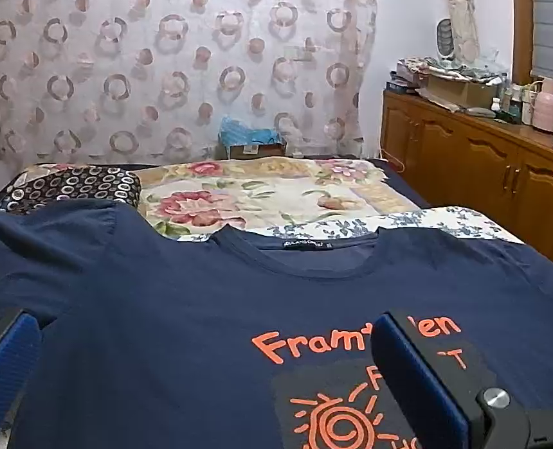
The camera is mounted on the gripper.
the bed at x=339, y=196/the spot at x=17, y=233 closer to camera:
spot at x=17, y=233
distance camera to the spot at x=448, y=188 (mm):
1865
the spot at x=314, y=412 distance to camera (mm):
263
sensor-to-spot at x=161, y=297 distance (mm):
335
